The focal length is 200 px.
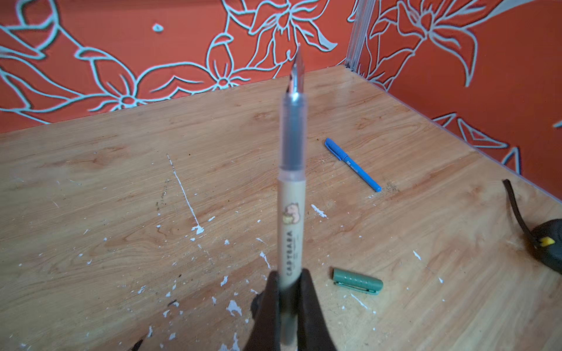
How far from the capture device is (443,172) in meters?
0.366

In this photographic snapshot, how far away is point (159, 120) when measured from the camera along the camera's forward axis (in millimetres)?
434

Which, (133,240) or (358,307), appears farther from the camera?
(133,240)

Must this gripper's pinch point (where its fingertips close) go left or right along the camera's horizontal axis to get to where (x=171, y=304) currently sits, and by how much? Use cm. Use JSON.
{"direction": "left", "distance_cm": 12.6}

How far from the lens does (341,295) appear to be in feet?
0.757

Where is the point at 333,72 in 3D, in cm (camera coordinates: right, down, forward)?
(15.3, -28.7, 63.2)

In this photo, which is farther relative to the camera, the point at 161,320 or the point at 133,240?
the point at 133,240

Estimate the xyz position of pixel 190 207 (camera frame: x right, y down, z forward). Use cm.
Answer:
(-14.4, 5.5, 29.8)

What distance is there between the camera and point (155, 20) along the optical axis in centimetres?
41.8

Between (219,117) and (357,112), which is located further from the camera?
(357,112)

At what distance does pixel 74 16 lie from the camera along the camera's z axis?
364 mm

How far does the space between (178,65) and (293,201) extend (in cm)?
55.1

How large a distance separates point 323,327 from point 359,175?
1.022ft

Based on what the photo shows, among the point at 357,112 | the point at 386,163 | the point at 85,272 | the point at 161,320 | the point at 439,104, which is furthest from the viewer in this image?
the point at 439,104

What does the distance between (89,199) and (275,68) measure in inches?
20.75

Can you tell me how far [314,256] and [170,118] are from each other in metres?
0.406

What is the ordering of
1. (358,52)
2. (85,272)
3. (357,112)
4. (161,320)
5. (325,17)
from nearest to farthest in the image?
(161,320) → (85,272) → (357,112) → (325,17) → (358,52)

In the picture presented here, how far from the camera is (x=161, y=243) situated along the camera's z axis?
26.2cm

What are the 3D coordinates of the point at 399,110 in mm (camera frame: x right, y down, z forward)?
(290, -137, 501)

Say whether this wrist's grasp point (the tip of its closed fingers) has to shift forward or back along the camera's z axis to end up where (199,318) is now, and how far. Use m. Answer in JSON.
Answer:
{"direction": "forward", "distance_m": 0.118}

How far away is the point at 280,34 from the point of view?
55.5 centimetres

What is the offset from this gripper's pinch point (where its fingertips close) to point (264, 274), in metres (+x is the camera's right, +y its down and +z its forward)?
(-0.025, 0.071, 0.149)

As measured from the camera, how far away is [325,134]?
16.75 inches

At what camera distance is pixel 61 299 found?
218 millimetres

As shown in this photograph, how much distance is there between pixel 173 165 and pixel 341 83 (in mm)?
490

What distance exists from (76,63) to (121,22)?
0.122 metres

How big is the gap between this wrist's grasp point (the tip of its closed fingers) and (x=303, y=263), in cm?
17.2
